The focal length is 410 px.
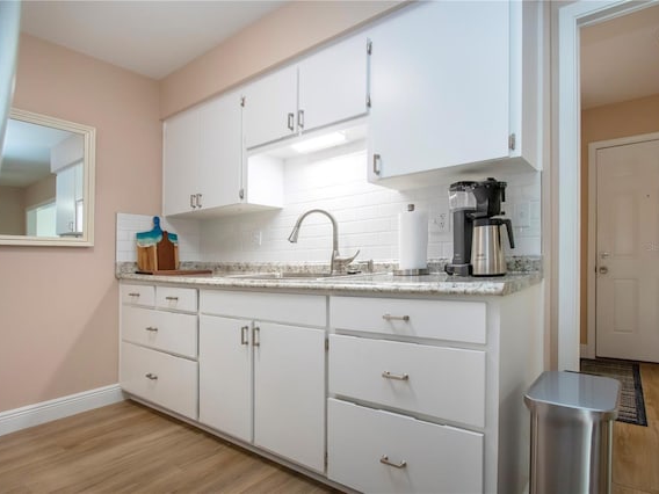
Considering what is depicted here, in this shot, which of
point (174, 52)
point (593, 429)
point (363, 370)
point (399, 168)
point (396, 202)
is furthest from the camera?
point (174, 52)

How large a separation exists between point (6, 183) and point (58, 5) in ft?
3.49

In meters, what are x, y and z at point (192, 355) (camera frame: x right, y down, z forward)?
(-0.78, 0.62, 2.28)

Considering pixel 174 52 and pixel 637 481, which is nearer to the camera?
pixel 637 481

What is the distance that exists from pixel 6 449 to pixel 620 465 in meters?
3.16

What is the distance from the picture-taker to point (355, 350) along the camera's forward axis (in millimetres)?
1622

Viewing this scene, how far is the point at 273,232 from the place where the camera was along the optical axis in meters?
2.90

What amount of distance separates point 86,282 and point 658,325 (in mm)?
4896

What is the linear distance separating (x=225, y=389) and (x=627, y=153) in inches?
168

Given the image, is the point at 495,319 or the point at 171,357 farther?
the point at 171,357

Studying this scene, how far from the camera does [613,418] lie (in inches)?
49.3

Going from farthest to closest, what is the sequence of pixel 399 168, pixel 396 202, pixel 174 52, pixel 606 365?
pixel 606 365 → pixel 174 52 → pixel 396 202 → pixel 399 168

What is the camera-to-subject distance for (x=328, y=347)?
5.59ft

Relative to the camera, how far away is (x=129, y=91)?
3.05 meters

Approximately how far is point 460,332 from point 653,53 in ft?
10.7

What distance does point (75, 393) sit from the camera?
104 inches

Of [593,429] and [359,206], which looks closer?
[593,429]

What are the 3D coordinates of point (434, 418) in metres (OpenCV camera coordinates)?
(0.37, 0.60, 1.44)

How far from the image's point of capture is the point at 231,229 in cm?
321

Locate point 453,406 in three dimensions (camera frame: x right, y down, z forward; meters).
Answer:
(0.42, 0.54, 1.40)

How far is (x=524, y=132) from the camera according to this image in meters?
1.67

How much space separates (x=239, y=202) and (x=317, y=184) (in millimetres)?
525

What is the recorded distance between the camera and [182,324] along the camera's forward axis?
2.35 meters
